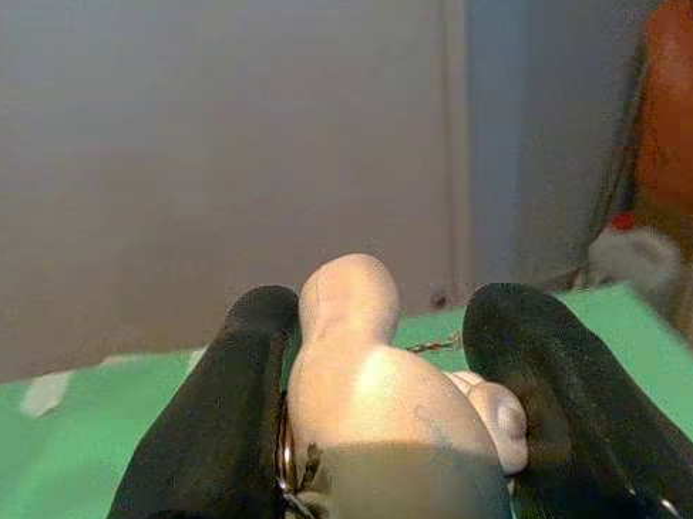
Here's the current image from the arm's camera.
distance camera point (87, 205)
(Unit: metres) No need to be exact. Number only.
0.85

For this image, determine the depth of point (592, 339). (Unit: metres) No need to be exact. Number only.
0.08

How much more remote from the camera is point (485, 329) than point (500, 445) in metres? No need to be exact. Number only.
0.02

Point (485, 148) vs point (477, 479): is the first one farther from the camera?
yes

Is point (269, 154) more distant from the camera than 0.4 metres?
yes

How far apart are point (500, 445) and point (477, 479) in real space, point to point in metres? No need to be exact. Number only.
0.01

